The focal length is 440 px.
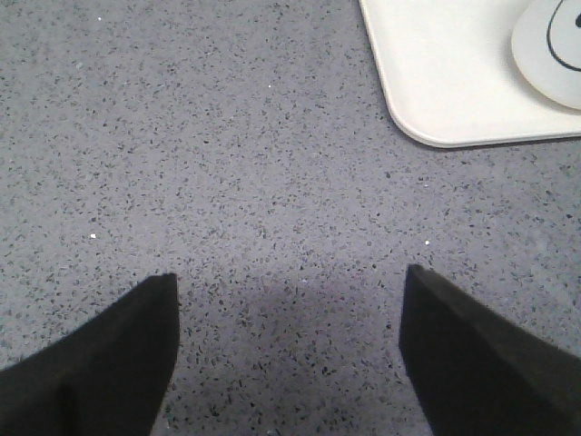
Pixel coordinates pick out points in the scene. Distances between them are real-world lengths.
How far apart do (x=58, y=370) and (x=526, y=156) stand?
0.289 metres

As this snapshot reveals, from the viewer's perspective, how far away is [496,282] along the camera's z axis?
0.811 ft

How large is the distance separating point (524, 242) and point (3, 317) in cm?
28.4

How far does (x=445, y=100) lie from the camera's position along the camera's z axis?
0.987 feet

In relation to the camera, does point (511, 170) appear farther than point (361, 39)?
No

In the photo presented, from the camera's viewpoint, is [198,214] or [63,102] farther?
[63,102]

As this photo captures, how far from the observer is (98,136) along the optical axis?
0.277 metres

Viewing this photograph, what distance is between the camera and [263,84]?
0.988ft

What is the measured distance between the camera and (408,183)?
0.894 ft

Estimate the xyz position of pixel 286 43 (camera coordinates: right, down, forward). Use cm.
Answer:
(-0.3, -11.0, 31.9)

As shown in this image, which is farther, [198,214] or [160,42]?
[160,42]

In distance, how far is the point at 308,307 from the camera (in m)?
0.236

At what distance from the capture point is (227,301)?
0.236 meters

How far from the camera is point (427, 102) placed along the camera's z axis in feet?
0.983

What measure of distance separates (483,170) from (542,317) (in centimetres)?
9.1

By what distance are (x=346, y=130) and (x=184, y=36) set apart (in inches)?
5.30

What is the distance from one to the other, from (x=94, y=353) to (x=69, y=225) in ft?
0.657

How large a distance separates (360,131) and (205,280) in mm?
135

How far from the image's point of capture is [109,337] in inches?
3.11

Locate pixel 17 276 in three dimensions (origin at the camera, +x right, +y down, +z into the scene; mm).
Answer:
(-145, 42, 238)

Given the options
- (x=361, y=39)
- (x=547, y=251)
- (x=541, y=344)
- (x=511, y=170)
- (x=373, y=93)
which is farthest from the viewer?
(x=361, y=39)

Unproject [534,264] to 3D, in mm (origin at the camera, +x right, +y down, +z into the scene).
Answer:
(137, 38, 253)

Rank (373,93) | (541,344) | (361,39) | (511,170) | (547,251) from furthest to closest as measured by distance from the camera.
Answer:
(361,39) > (373,93) > (511,170) > (547,251) > (541,344)
